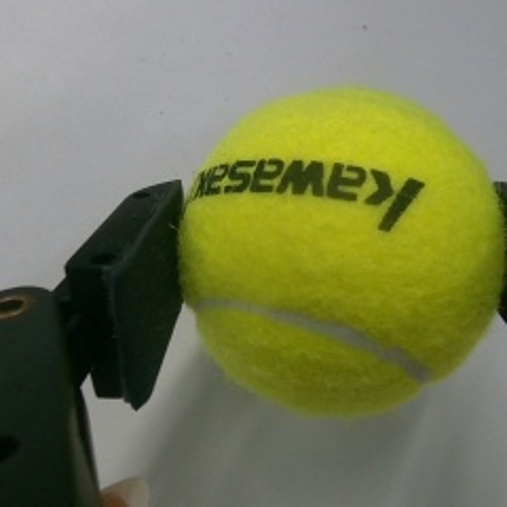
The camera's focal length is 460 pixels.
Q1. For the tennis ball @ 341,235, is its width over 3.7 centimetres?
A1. Yes

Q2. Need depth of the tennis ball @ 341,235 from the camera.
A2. 0.077 metres

